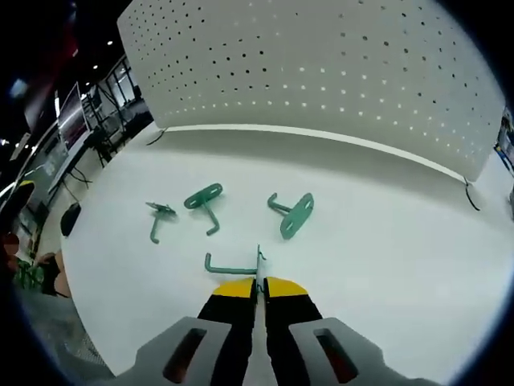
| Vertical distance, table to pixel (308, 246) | 0.0 cm |
